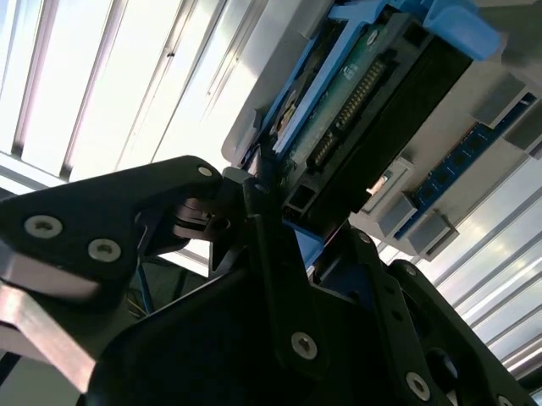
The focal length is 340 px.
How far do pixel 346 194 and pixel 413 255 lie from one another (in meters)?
0.233

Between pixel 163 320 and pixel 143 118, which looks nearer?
pixel 163 320

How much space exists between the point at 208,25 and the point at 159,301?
1391 mm

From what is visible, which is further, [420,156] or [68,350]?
[420,156]

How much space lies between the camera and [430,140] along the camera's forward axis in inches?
10.15

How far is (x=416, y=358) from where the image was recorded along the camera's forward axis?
7.8cm

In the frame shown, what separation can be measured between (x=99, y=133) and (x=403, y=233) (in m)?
0.258

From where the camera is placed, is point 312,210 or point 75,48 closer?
point 312,210

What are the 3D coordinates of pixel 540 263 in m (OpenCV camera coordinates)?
(0.267, 0.062, 0.327)

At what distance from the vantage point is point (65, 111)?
0.258 meters

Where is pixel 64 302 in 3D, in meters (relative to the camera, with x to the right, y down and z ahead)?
(-0.040, 0.020, 0.065)

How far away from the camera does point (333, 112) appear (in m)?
0.114

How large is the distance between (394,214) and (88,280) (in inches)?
10.07

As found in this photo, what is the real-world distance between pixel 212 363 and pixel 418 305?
0.248ft

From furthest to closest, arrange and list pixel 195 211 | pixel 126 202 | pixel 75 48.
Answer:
pixel 75 48
pixel 195 211
pixel 126 202

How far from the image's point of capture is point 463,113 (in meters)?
0.247

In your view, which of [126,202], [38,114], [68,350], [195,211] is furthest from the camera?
[38,114]

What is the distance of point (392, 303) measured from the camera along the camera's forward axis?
0.306 ft

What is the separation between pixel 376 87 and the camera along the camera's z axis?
0.332ft

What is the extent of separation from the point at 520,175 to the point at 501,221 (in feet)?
0.152

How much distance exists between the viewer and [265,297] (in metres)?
0.075

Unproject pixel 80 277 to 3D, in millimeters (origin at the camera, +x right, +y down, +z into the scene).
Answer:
(-36, 15, 63)

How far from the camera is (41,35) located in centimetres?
23.1
